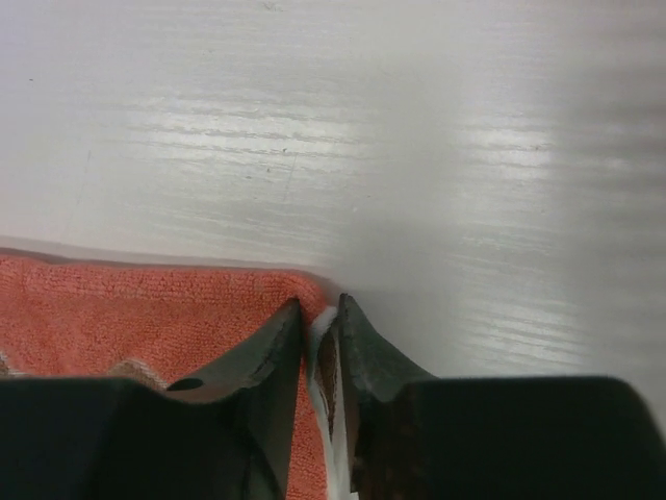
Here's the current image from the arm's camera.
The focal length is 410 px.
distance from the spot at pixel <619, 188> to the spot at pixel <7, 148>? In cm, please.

Just about 22.0 cm.

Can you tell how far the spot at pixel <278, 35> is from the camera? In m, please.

I'd estimate 0.133 m.

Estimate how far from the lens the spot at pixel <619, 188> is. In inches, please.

Maybe 5.0 in.

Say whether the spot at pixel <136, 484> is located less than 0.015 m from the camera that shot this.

Nope

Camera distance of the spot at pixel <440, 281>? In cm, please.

Close to 14.3 cm.

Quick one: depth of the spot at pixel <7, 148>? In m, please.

0.159 m, roughly.

